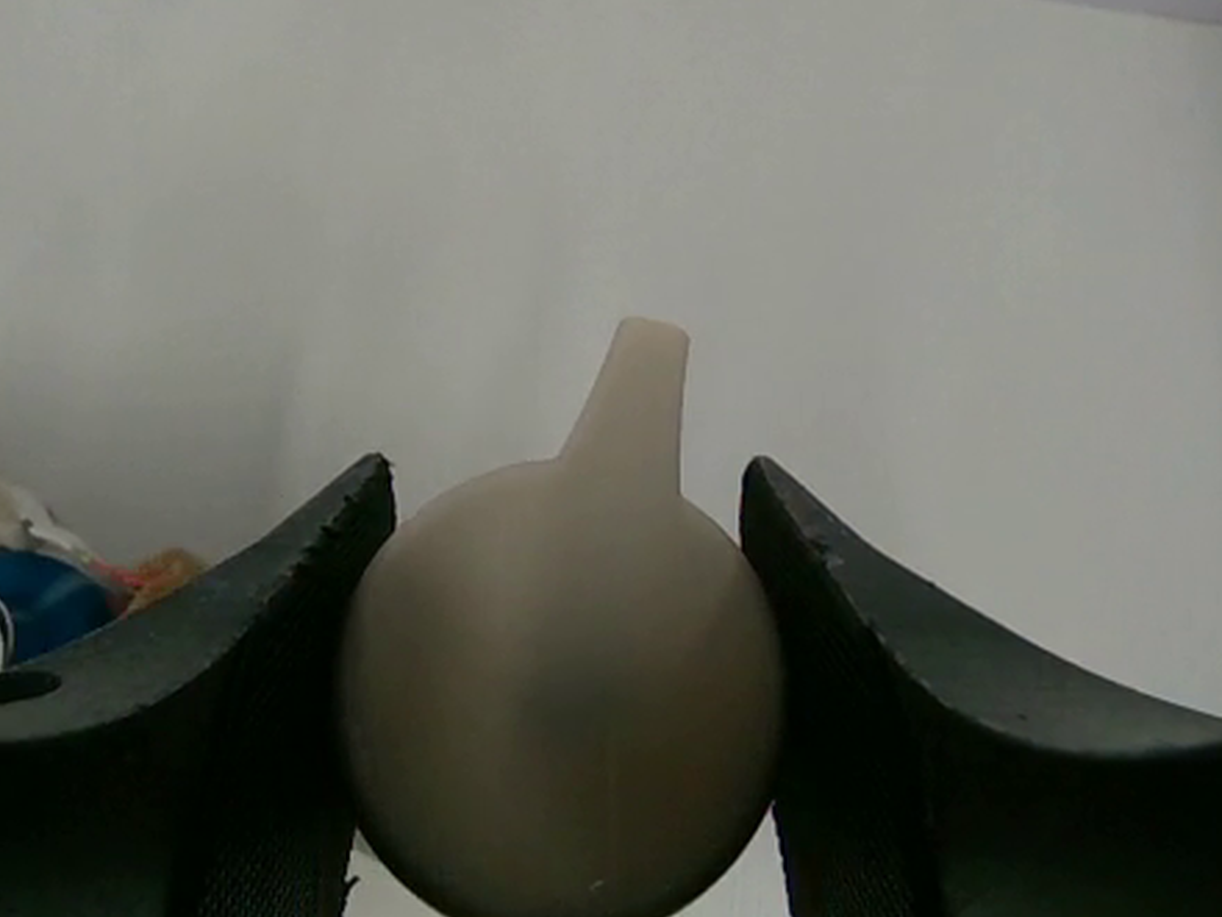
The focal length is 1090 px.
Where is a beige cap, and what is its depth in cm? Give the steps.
Pixel: (559, 651)
Endpoints: (342, 714), (759, 586)
Apparent size = sqrt((759 - 342)^2 + (714 - 586)^2) = 436 px
Real size ≈ 4.2 cm
Distance from the camera = focal length * real size / apparent size = 1090 * 4.2 / 436 = 10.5 cm
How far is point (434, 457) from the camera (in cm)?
43.8
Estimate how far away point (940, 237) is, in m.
0.503
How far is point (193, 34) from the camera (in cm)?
51.1
